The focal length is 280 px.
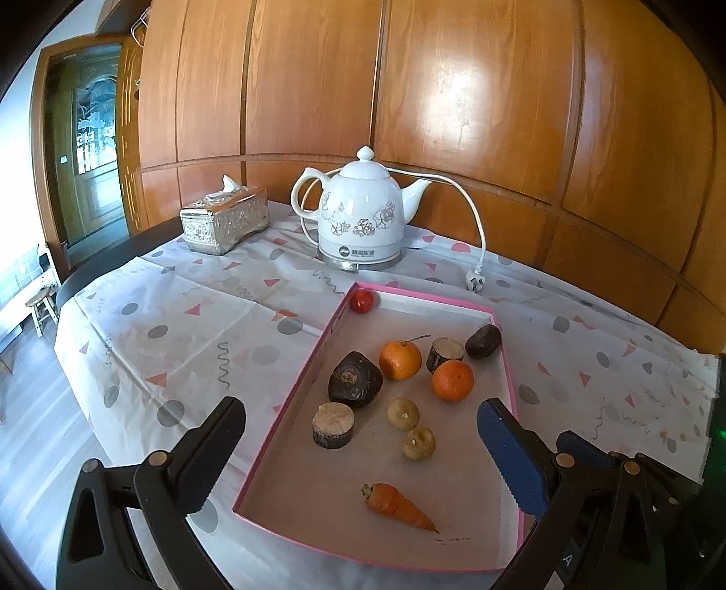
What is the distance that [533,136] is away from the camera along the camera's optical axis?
0.351m

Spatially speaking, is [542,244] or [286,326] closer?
[286,326]

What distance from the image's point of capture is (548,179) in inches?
15.08

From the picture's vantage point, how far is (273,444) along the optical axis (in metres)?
0.181

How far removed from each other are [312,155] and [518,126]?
44.5 cm

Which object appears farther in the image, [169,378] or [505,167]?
[505,167]

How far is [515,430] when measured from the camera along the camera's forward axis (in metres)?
0.079

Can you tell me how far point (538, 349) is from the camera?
1.036ft

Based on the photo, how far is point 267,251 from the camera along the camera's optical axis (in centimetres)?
48.3

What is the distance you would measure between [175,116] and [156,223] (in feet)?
1.709

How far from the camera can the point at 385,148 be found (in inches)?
19.21

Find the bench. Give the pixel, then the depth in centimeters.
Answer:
(158, 318), 31.5 centimeters

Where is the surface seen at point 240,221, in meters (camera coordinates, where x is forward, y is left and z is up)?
(0.496, 0.239, 0.187)

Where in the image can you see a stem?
(417, 338)

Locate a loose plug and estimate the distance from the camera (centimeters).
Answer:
(475, 282), 42.2 centimeters

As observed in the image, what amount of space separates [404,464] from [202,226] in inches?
20.01

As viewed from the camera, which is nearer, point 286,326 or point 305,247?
point 286,326

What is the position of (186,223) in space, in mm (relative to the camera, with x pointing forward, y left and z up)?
(461, 352, 185)

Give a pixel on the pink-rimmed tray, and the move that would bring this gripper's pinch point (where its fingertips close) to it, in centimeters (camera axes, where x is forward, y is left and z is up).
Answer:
[291, 399], offset (7.9, 5.5, -3.1)

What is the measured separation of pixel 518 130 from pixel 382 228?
32.3 cm

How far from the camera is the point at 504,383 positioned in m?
0.240
